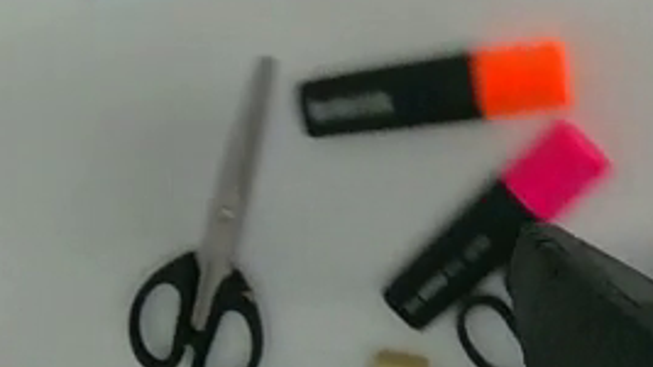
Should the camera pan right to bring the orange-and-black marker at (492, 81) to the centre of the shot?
yes
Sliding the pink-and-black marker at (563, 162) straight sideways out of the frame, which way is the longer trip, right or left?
left
